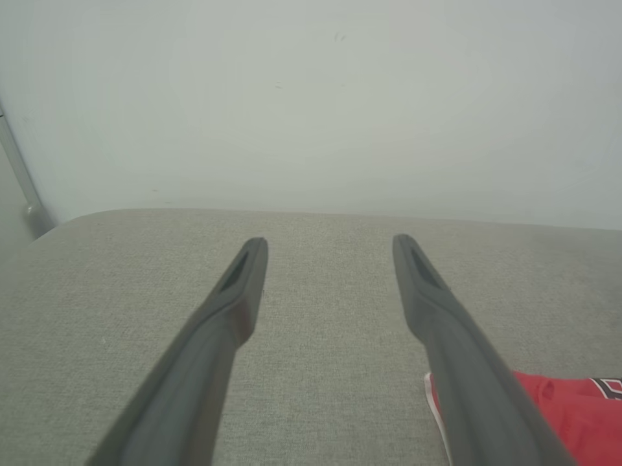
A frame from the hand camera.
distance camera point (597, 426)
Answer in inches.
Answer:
7.6
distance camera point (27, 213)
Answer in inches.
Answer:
29.8
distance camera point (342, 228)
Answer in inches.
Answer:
18.4
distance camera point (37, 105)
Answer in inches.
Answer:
25.9
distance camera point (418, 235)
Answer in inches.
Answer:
17.6
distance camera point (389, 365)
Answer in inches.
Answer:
10.6
